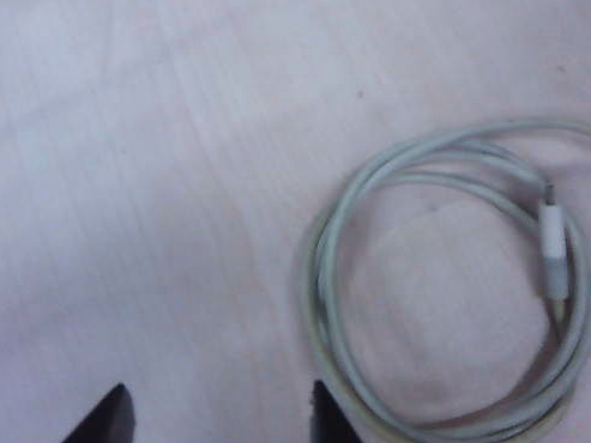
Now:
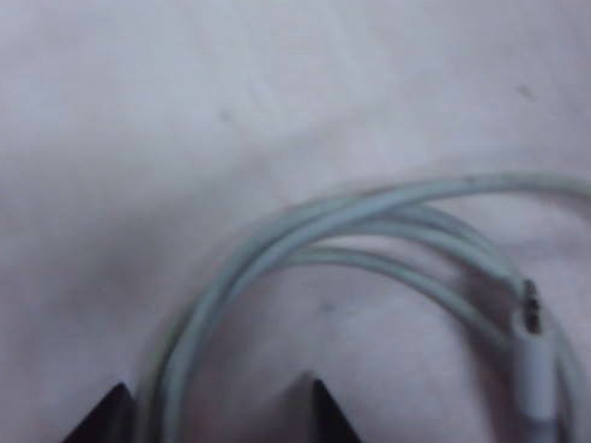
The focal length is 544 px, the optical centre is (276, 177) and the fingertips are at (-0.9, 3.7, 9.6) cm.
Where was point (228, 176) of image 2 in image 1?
[364, 131]
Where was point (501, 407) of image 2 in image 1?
[539, 270]
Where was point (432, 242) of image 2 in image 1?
[488, 164]
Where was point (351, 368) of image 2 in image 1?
[442, 246]
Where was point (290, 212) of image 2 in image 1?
[400, 144]
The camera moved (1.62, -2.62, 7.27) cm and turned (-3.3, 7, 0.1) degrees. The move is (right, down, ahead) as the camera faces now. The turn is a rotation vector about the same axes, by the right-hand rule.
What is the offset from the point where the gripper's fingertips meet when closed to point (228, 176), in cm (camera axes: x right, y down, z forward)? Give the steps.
In image 1: (364, 131)
Lens distortion: small
Corrected for the turn = (364, 131) rotated by (3.3, -7, -0.1) degrees = (297, 100)
Parallax in y = 100 − 176 = -76 px
Pixels from centre = 100 − 177 = -77 px
Depth = (focal length × move down − pixels from centre × move ahead) ÷ parallax = (544 × (-2.62) − (-77) × 7.27) ÷ (-76) = (-1425.28 − (-559.79)) ÷ (-76) = -865.49 ÷ (-76) = 11.4 cm
Right of the camera = (x − centre x) × depth ÷ focal length = (228 − 276) × 11.4 ÷ 544 = -1.0 cm
Down from the camera = (y − centre y) × depth ÷ focal length = (176 − 177) × 11.4 ÷ 544 = 0.0 cm
From the fingertips = (right, down, depth) − fingertips = (-1.0, 0.0, 11.4) − (-0.9, 3.7, 9.6) = (-0.1, -3.7, 1.8) cm
Would the fingertips close on that exact spot? no
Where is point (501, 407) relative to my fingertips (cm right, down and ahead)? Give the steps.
In image 1: (539, 270)
Lens distortion: small
Corrected for the turn = (539, 270) rotated by (3.3, -7, -0.1) degrees = (460, 234)
Parallax in y = 234 − 407 = -173 px
Pixels from centre = 234 − 177 = 57 px
Depth = (focal length × move down − pixels from centre × move ahead) ÷ parallax = (544 × (-2.62) − 57 × 7.27) ÷ (-173) = (-1425.28 − 414.39) ÷ (-173) = -1839.67 ÷ (-173) = 10.6 cm
Right of the camera = (x − centre x) × depth ÷ focal length = (501 − 276) × 10.6 ÷ 544 = 4.4 cm
Down from the camera = (y − centre y) × depth ÷ focal length = (407 − 177) × 10.6 ÷ 544 = 4.5 cm
From the fingertips = (right, down, depth) − fingertips = (4.4, 4.5, 10.6) − (-0.9, 3.7, 9.6) = (5.3, 0.8, 1.0) cm
Would the fingertips close on that exact spot? no
